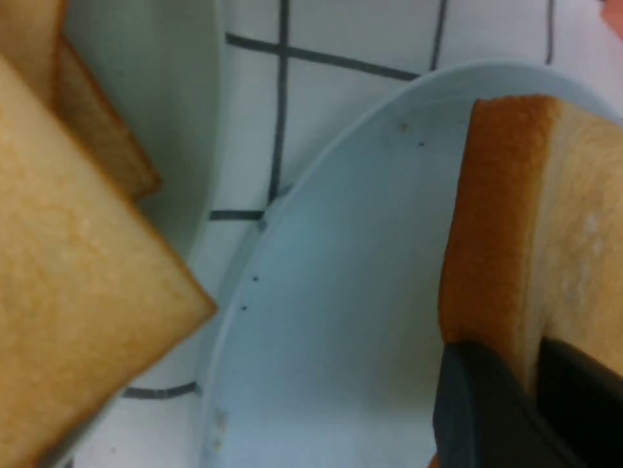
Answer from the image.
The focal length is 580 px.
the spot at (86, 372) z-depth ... 8.3 centimeters
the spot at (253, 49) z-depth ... 13.6 centimeters
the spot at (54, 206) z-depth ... 7.9 centimeters
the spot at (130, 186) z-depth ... 10.7 centimeters
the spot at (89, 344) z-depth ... 8.3 centimeters
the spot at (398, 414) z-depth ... 17.9 centimeters
